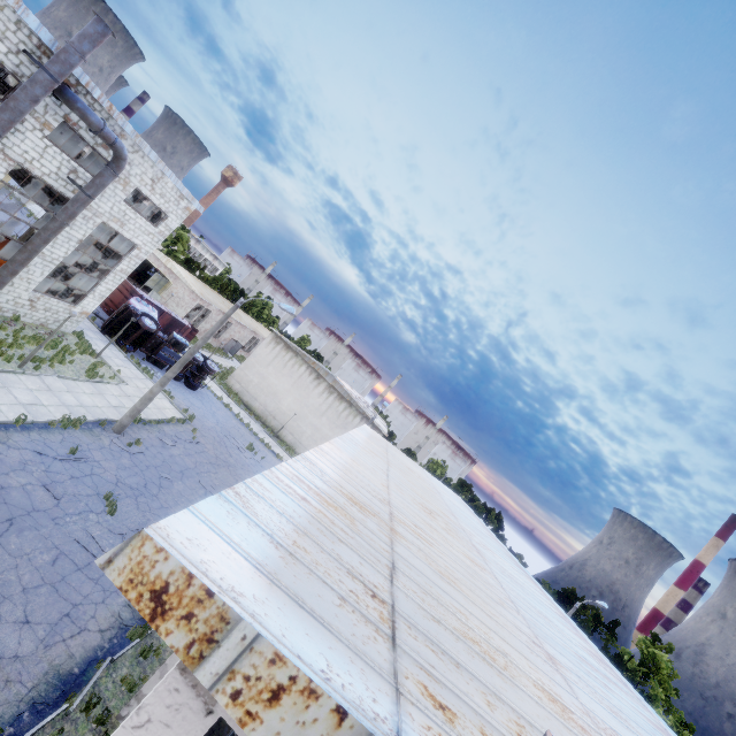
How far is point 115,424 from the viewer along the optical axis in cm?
1784

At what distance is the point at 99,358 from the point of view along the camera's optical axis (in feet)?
75.7

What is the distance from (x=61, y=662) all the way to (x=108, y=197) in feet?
64.1

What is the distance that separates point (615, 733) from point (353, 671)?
13.2ft

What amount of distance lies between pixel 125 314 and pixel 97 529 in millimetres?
18485

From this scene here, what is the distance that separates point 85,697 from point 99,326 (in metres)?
25.4

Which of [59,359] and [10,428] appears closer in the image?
[10,428]

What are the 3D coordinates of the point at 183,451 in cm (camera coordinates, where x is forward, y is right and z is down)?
(2145, -1076, 486)

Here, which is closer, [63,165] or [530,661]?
[530,661]

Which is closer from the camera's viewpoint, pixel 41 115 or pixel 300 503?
pixel 300 503

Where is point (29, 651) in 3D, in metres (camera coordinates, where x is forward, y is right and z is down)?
(8.47, -7.79, 6.52)

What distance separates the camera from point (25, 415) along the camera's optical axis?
13695mm

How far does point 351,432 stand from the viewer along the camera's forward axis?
12.5m

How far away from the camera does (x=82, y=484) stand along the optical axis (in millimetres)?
13688

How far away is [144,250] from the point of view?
896 inches

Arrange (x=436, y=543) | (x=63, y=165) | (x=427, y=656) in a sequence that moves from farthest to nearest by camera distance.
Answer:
(x=63, y=165) > (x=436, y=543) > (x=427, y=656)

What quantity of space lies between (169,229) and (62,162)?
279 inches

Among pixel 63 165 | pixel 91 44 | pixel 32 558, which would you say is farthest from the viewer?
pixel 63 165

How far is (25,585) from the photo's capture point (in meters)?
9.52

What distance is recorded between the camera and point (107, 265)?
2262 cm

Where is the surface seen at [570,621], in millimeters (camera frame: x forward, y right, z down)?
(8547, 4714, 5889)

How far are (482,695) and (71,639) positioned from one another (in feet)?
37.8

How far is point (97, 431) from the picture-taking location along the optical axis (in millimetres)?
16906
